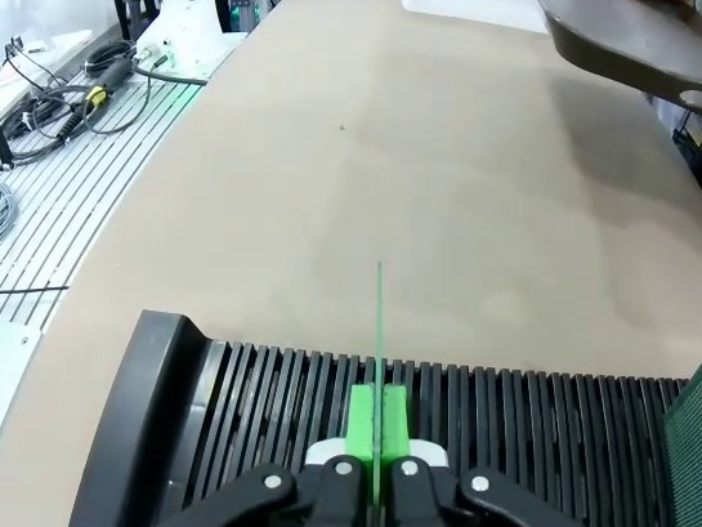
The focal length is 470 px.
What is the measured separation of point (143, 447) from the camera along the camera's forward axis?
202 millimetres

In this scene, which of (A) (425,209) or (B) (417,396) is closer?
(B) (417,396)

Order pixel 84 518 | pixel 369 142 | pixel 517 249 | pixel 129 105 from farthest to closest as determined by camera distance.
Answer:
pixel 129 105
pixel 369 142
pixel 517 249
pixel 84 518

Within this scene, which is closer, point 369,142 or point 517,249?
point 517,249

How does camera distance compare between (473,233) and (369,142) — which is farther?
(369,142)

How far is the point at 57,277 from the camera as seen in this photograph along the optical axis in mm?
507

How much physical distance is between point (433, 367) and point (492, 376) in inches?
1.39

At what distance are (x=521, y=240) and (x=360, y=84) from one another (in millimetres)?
284

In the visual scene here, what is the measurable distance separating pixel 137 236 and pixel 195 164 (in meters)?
0.100

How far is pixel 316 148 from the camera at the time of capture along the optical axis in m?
0.431

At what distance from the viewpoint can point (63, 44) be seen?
966mm

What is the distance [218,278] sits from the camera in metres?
0.329

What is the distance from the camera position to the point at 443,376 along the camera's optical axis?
0.259m

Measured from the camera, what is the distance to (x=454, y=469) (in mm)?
219

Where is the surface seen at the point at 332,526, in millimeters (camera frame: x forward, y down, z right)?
(83, 53, -4)

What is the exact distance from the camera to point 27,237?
560mm

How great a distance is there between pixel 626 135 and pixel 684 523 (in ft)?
1.463

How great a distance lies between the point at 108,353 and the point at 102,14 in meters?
3.706

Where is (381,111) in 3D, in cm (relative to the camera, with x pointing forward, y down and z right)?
(47.9, -16.4, 3.2)

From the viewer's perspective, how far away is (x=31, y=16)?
85.0 centimetres

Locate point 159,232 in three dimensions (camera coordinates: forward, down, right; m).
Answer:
(0.362, -0.027, -0.160)

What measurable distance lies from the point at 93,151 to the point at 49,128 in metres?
0.198

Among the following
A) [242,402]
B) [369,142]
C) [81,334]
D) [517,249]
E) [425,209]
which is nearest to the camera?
[242,402]
